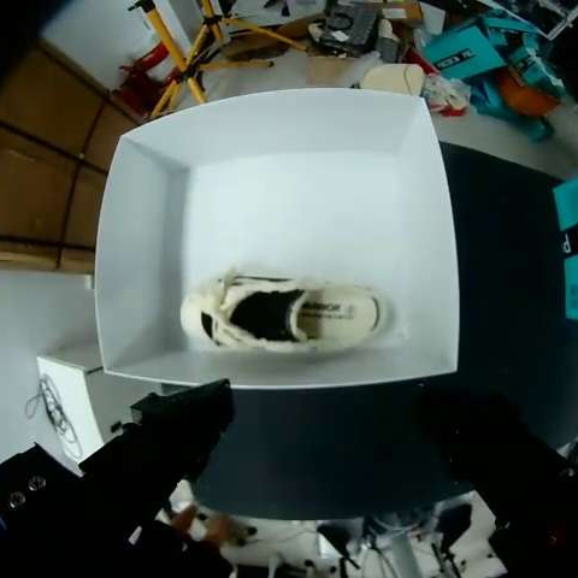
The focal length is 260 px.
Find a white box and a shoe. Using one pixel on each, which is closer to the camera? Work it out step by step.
White box: pixel (319, 183), depth ≈ 33.9 cm
Shoe: pixel (282, 316), depth ≈ 27.5 cm
Depths: 27.5 < 33.9
Answer: shoe
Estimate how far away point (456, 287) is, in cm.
20.5
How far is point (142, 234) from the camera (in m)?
0.28
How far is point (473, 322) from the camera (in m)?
0.35
